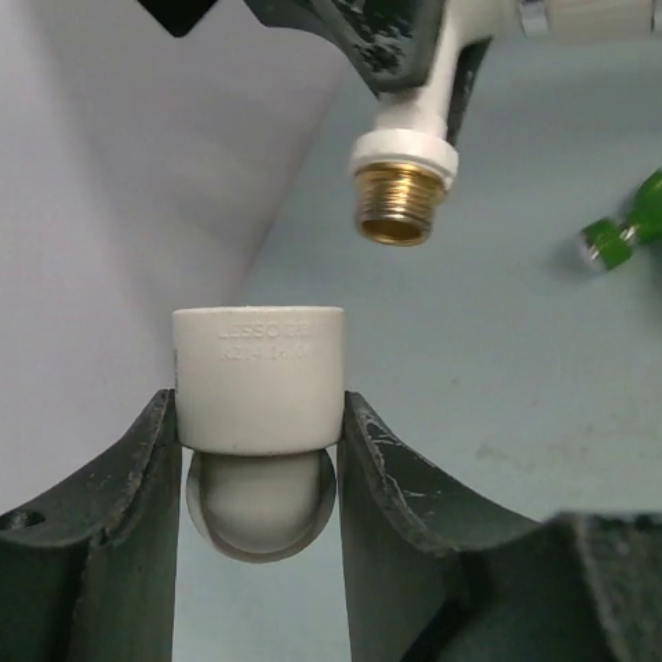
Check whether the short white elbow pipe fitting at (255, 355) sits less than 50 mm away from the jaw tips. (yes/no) yes
